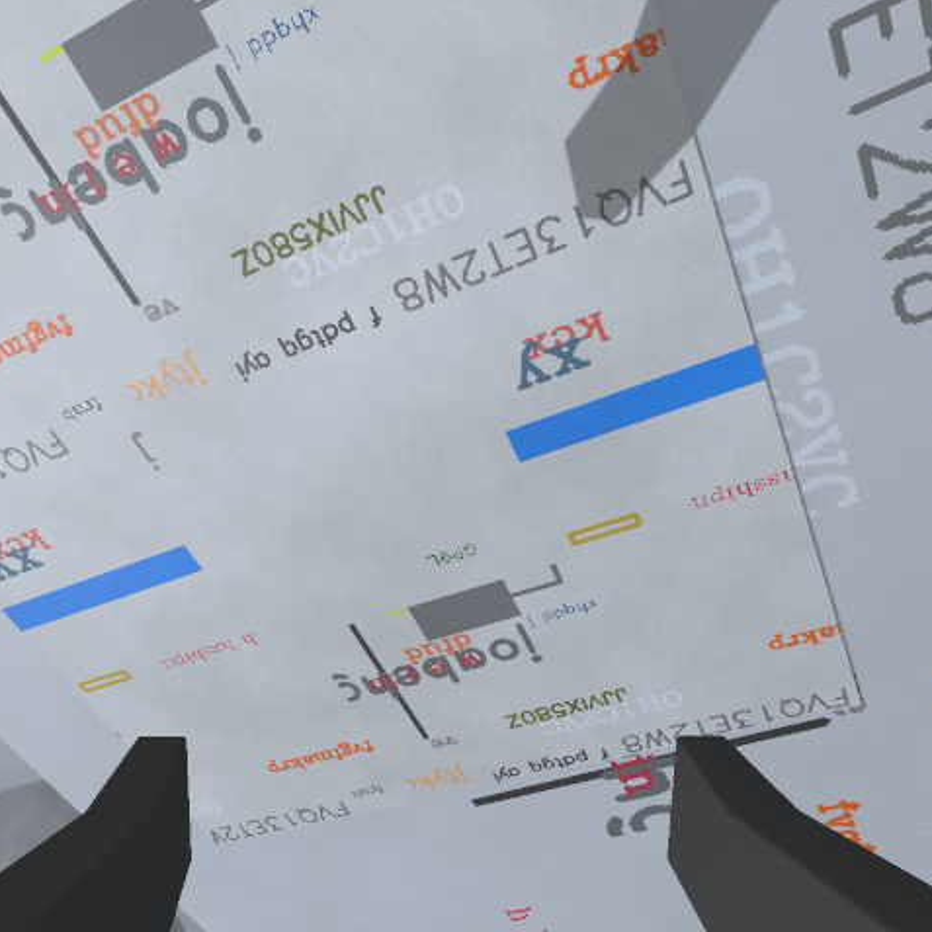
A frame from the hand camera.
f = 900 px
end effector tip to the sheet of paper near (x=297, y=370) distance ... 109 millimetres.
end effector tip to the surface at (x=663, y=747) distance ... 165 millimetres.
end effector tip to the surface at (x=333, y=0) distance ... 135 millimetres.
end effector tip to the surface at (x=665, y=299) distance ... 115 millimetres.
